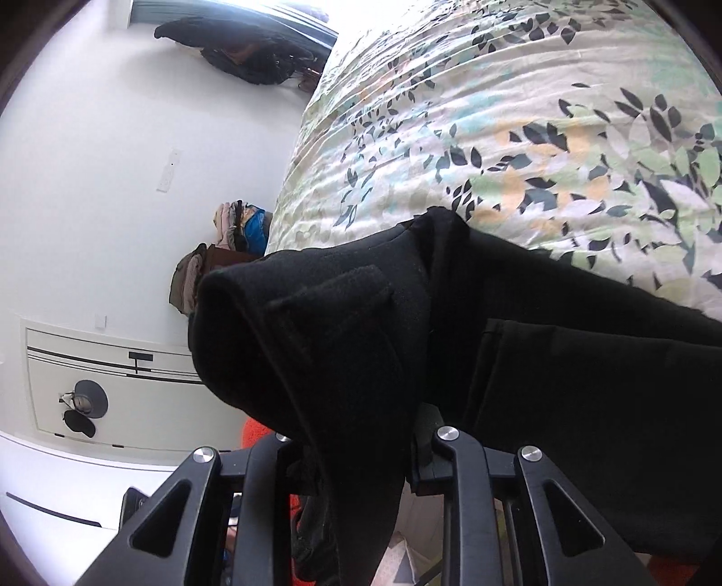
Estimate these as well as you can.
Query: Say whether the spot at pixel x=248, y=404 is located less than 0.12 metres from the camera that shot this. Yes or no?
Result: Yes.
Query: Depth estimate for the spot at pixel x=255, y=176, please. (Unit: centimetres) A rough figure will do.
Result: 187 centimetres.
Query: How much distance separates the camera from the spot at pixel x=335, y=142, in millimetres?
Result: 560 millimetres.
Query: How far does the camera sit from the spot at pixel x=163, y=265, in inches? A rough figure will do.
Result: 61 inches.
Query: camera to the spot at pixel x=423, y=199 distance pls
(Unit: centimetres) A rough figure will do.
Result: 32 centimetres.
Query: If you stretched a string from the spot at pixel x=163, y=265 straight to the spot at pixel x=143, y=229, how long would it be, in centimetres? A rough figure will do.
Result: 31 centimetres.
